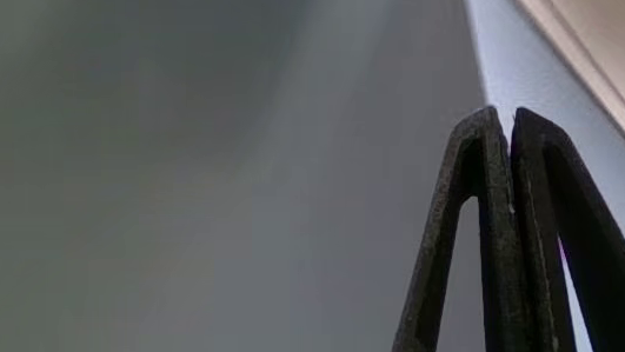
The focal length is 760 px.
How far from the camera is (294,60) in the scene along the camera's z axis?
55.1cm

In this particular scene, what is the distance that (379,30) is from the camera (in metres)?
0.562

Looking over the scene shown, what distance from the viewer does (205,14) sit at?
51.0 cm

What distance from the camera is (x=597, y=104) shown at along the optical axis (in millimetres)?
696

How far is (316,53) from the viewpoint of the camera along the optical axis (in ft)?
1.813

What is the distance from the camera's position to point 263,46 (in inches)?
21.11

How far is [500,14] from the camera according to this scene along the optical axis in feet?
1.949

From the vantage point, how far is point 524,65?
2.072ft

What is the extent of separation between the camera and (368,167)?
0.619 meters
